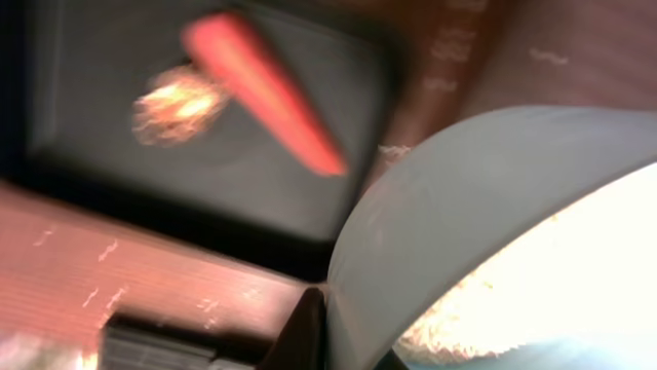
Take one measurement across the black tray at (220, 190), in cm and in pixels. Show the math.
True size ≈ 26.1 cm
Edges: (27, 52), (370, 161)
Size in pixels = √((370 - 27)² + (161 - 52)²) = 360 px
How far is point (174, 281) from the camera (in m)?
0.304
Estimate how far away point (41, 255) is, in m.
0.301
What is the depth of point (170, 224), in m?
0.285
